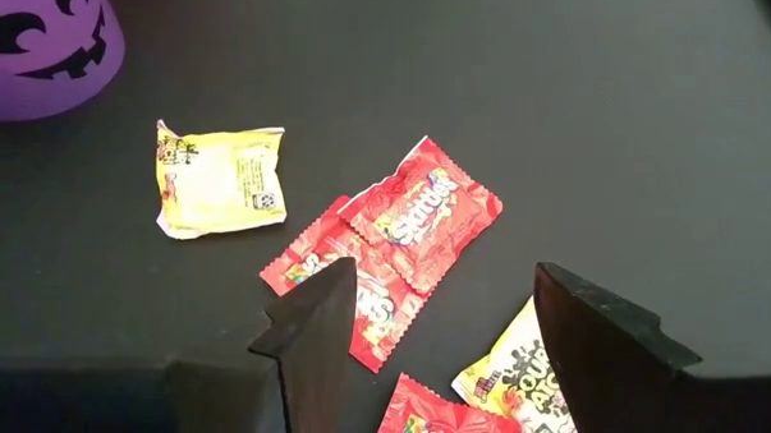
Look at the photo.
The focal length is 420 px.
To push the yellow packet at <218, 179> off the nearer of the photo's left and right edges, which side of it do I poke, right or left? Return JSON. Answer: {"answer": "right"}
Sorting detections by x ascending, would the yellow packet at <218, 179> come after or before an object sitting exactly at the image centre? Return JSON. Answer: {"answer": "before"}
